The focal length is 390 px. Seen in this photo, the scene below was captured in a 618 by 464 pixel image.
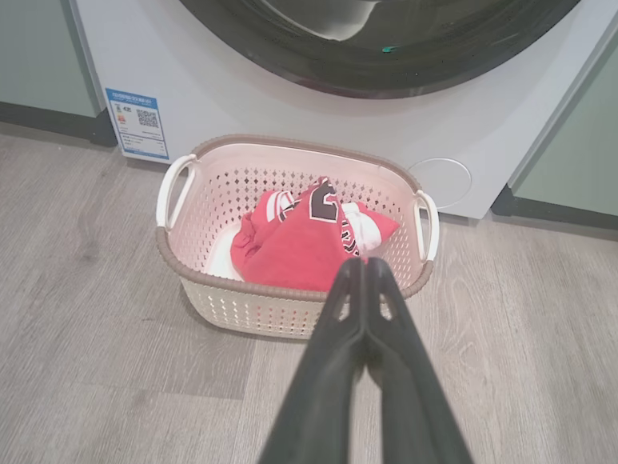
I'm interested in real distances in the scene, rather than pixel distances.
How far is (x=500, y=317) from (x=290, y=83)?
462mm

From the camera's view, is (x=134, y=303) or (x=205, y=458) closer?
(x=205, y=458)

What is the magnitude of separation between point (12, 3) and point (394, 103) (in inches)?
19.02

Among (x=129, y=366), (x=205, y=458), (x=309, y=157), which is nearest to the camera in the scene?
(x=205, y=458)

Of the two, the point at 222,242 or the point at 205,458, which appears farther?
the point at 222,242

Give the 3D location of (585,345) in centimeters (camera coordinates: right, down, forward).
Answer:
(44.1, 18.2, 55.2)

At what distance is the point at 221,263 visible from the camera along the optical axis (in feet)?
1.894

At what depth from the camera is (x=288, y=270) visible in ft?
1.548

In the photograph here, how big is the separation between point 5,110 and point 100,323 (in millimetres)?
414

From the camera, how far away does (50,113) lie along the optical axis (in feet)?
2.198

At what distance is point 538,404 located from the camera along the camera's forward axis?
0.484 metres

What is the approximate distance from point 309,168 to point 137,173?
0.310 meters

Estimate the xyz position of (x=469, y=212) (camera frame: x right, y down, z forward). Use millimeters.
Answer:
(285, -36, 663)

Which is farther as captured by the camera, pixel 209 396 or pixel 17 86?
pixel 17 86

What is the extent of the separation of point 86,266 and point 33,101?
26.8 cm

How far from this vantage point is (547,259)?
2.195 feet

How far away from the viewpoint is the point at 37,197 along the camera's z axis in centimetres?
65.3

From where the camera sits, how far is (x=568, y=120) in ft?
1.675

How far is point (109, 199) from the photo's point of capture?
661 mm

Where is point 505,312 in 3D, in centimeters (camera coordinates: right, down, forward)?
(31.5, 12.9, 58.2)

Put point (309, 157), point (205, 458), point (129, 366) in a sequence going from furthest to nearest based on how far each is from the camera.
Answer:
point (309, 157), point (129, 366), point (205, 458)

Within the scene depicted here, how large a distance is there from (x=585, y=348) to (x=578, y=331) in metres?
0.030

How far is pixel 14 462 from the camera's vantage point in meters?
0.415
